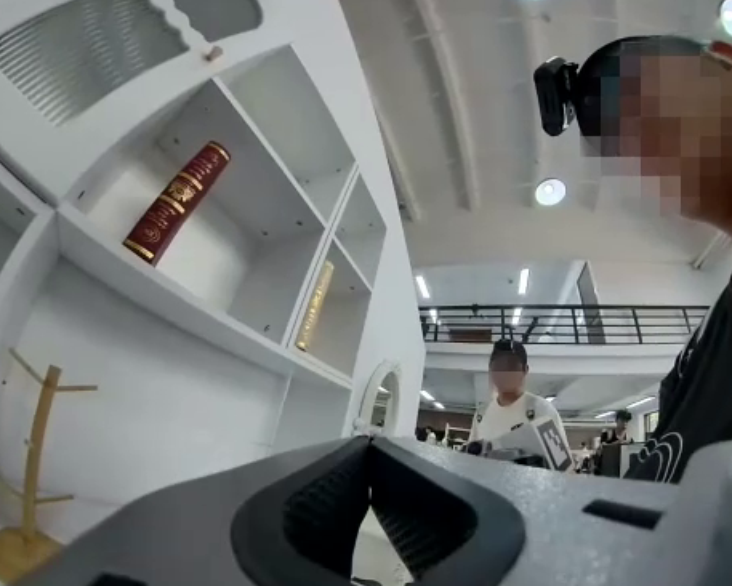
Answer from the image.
estimated depth of the spot at column 548, row 292: 17.5 feet.
estimated depth of the spot at column 390, row 381: 5.0 feet.
estimated depth of the spot at column 442, row 282: 20.5 feet.
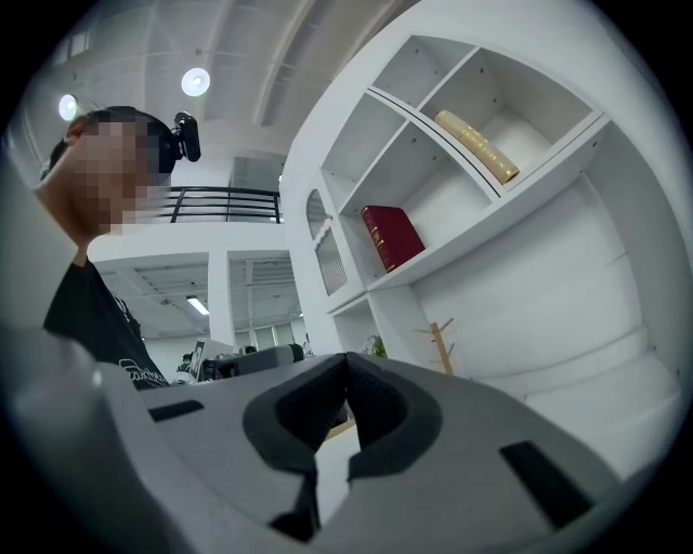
estimated depth of the spot at column 205, row 303: 9.6 feet.
estimated depth of the spot at column 383, row 211: 1.6 feet.
estimated depth of the red book located at column 392, row 237: 1.5 feet.
